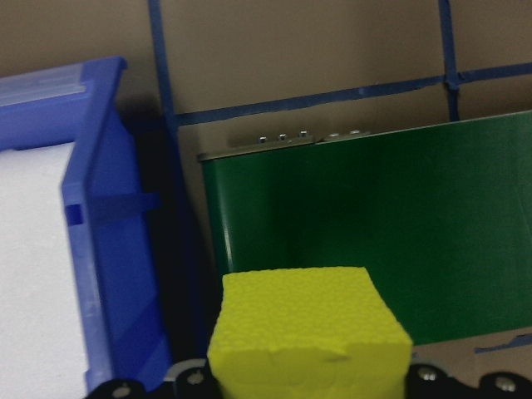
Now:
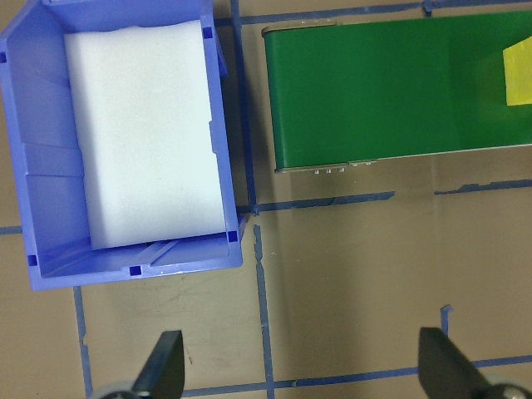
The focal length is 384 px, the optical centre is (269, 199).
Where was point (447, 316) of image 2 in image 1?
out of view
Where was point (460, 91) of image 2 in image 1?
[518, 235]
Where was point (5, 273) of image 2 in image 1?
out of view
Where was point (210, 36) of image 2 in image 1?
[79, 220]
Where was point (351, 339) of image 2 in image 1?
out of view
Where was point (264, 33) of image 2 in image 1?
[202, 161]
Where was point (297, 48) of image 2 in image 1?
[253, 185]
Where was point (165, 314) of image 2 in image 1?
out of view
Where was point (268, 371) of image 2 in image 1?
out of view
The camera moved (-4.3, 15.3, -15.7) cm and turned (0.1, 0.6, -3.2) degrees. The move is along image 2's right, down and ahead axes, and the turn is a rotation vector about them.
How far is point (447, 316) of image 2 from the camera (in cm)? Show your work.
Same point in image 1: out of view, so can't triangulate
Depth by eye ≈ 50.9 cm
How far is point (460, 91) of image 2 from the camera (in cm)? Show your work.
Same point in image 1: (518, 235)
Lens distortion: small
Without the rotation = (518, 235) rotated by (-0.1, -0.6, 3.2) degrees = (510, 249)
Disparity in y = 249 - 91 = 158 px
Pixels from centre = 249 - 199 = 50 px
Depth = (focal length × move down - pixels from centre × move ahead) / disparity = (384 × 15.3 - 50 × (-15.7)) / 158 = (5875.2 - (-785)) / 158 = 6660.2 / 158 = 42.2 cm
